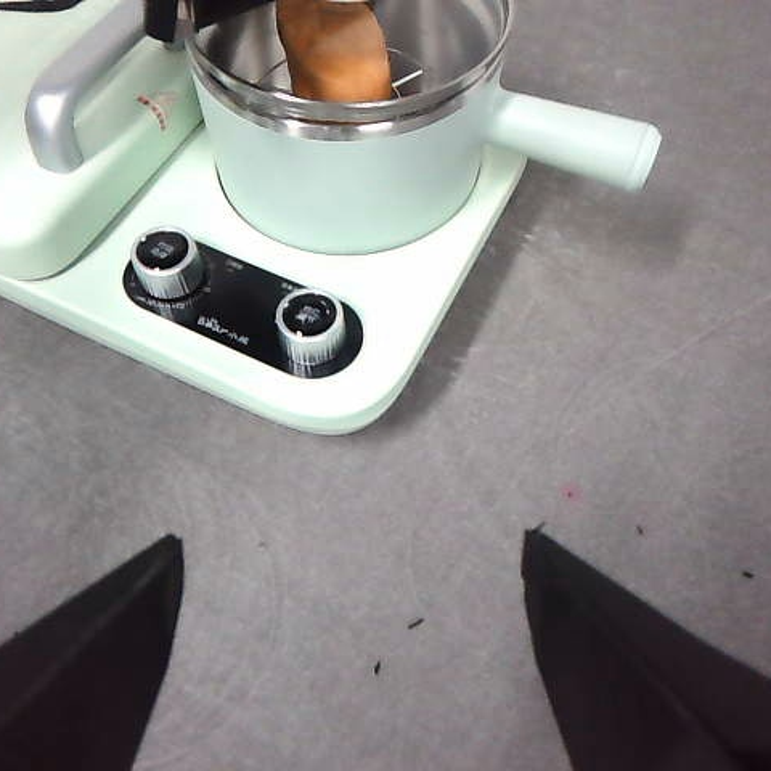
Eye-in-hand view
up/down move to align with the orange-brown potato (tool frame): up 93 mm
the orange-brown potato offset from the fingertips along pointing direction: 274 mm
